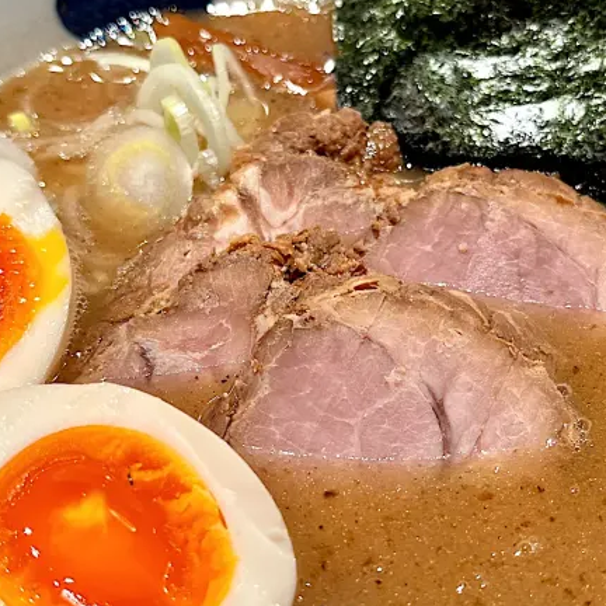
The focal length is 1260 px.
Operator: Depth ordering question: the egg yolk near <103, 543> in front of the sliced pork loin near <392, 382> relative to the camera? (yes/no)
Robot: yes
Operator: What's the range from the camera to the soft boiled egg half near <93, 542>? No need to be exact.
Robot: 16 centimetres
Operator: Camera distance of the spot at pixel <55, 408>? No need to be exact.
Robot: 17 centimetres
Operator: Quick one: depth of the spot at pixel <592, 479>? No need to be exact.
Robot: 18 centimetres
